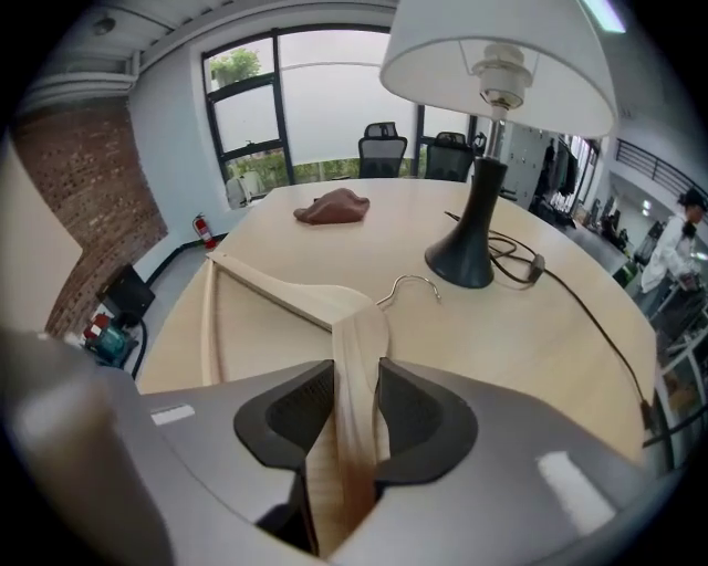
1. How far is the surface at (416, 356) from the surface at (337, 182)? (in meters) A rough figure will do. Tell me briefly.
As the crow flies, the surface at (416, 356) to the surface at (337, 182) is 0.67 meters.
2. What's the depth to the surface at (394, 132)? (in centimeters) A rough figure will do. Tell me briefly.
From the lens, the surface at (394, 132) is about 123 centimeters away.
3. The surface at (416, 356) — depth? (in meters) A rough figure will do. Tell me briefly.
In this image, the depth of the surface at (416, 356) is roughly 0.12 meters.
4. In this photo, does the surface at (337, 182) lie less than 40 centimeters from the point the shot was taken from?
Nope.
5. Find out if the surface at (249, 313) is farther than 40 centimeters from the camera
Nope.
